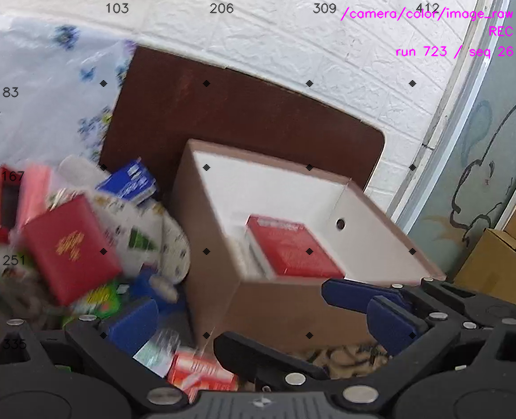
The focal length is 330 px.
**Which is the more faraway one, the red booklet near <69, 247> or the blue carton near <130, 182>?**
blue carton

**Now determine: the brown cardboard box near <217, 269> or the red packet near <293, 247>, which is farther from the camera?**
red packet

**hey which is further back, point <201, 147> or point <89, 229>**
point <201, 147>

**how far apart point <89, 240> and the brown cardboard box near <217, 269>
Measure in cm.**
11.6

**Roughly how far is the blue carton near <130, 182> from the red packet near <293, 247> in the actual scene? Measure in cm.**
23.4

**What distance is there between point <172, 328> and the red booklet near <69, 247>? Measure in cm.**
12.0

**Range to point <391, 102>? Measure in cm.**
65.0

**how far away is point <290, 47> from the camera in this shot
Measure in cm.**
49.0

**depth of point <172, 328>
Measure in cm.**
28.9

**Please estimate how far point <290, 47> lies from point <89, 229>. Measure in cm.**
41.0

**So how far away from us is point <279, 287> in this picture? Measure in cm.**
25.9

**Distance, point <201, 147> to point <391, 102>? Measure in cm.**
44.0

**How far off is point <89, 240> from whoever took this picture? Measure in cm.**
26.4

